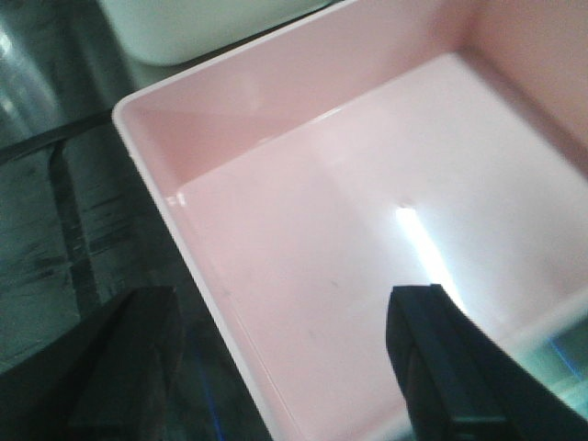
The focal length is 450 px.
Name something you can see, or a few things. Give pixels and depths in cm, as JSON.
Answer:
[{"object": "wall", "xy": [212, 303], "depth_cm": 21.8}]

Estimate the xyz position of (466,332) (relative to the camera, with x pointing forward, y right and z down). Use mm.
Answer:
(89, 35, 26)

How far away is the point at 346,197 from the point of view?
33.6 cm

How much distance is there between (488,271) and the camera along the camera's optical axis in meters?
0.300

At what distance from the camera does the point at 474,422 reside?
0.226ft

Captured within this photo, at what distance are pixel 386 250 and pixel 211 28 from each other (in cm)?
23.9

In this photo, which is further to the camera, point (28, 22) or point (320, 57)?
point (28, 22)

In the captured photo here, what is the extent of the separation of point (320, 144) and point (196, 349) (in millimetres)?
179

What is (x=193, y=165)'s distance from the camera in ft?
1.132

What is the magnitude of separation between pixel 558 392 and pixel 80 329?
29.4cm

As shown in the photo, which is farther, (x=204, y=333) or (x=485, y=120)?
(x=485, y=120)

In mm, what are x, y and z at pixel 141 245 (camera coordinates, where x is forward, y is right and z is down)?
(344, -108, 35)

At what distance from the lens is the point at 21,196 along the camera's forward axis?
373mm

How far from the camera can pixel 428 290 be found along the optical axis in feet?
0.338

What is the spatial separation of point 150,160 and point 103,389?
24.5 cm

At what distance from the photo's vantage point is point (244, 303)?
303mm

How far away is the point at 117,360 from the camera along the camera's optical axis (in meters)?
0.084

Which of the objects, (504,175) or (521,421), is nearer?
(521,421)
